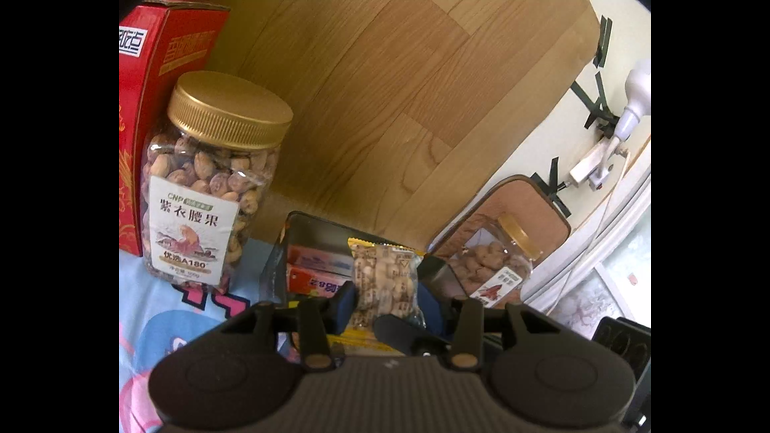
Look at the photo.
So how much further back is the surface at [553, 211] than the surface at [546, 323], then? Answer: 350 millimeters
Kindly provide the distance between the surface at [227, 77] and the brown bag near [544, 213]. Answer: 518 millimeters
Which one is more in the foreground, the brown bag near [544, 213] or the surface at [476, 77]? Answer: The surface at [476, 77]
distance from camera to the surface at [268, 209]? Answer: 266 millimeters
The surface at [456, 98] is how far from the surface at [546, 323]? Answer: 254 millimeters
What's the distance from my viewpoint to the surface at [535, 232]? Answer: 449 millimeters
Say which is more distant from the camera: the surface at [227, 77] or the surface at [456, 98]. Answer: The surface at [456, 98]
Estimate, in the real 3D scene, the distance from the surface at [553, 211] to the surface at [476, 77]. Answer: 329 millimeters
